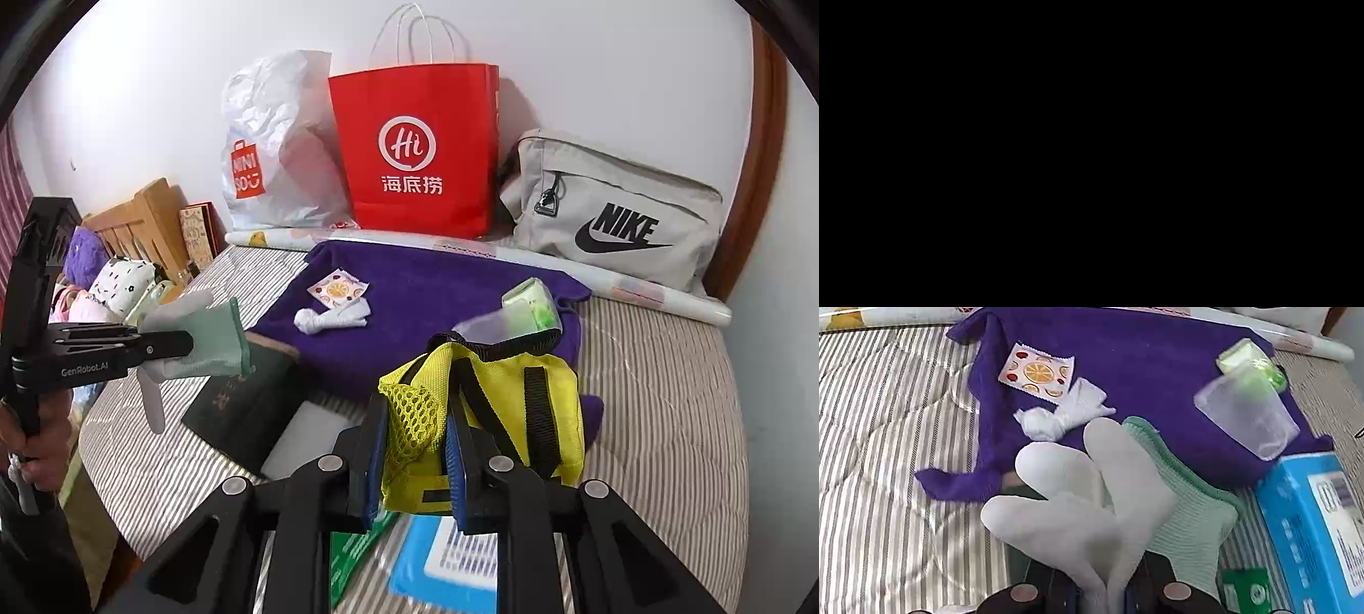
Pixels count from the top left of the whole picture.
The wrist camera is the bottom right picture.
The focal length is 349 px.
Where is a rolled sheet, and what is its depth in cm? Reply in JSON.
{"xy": [888, 312], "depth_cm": 30.7}
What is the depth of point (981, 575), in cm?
22.0
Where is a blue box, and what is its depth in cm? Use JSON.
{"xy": [1324, 542], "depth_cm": 22.7}
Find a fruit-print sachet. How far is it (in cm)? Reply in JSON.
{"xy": [1038, 371], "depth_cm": 32.2}
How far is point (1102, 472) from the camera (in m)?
0.105
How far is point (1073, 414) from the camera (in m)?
0.291
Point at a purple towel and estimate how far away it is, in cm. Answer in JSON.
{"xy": [1149, 360], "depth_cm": 37.8}
